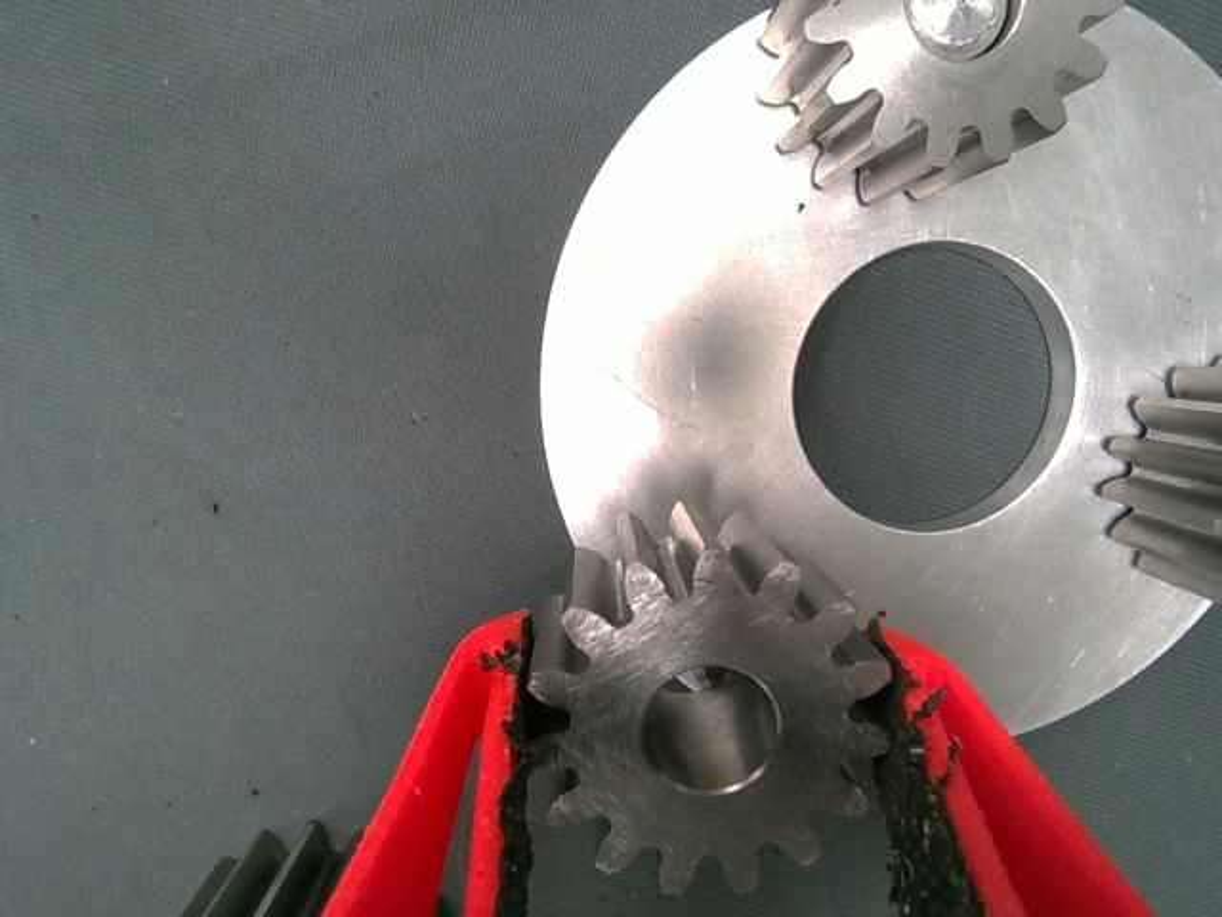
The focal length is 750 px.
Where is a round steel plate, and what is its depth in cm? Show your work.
Location: (728, 362)
Opposite edges: (541, 370), (1163, 370)
Size in pixels = 1163 - 541 = 622 px
True size ≈ 11.0 cm
Distance from the camera = focal length × true size / size in pixels = 750 × 11.0 / 622 = 13.3 cm
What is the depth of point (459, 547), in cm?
14.0
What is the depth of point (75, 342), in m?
0.130
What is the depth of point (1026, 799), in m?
0.066
